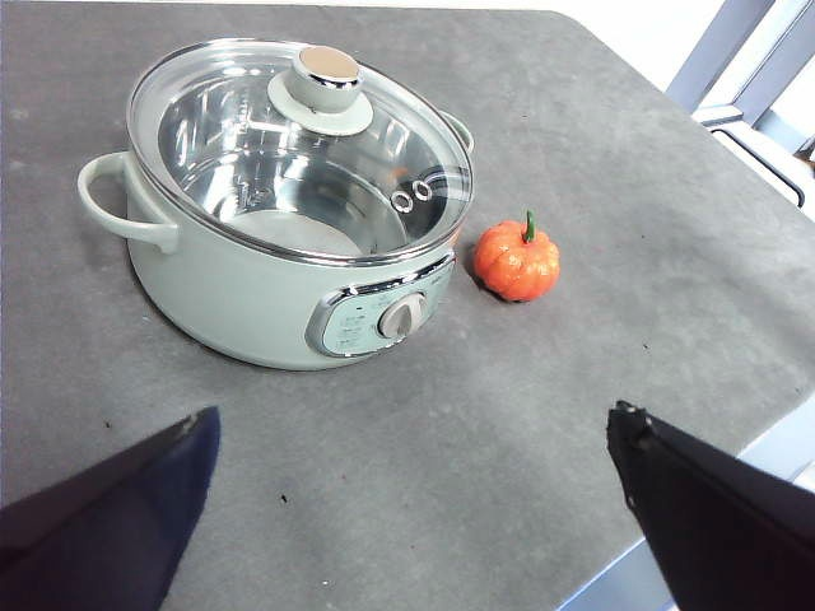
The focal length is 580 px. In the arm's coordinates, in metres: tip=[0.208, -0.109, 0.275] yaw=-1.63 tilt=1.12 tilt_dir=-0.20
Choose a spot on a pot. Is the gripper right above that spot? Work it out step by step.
Pot: at (243, 287)
Where the gripper would land: below the picture
Gap right in the picture ≈ -0.065 m
Gap up in the picture ≈ 0.181 m
Picture right, in the arm's axes = (cos(yaw), sin(yaw)) = (cos(-1.63), sin(-1.63)) = (-0.059, -0.998)
Picture up, in the arm's axes = (-sin(yaw), cos(yaw)) = (0.998, -0.059)
Move = gap right * picture right + gap up * picture up = -0.065 * (-0.059, -0.998) + 0.181 * (0.998, -0.059) = (0.184, 0.054) m
Goal = tip + move = (0.208, -0.109) + (0.184, 0.054) = (0.392, -0.055) m
Distance to move = sqrt(0.184^2 + 0.054^2) = 0.192 m
Lined up (within 0.02 m)? 0.192 >= 0.02, so no
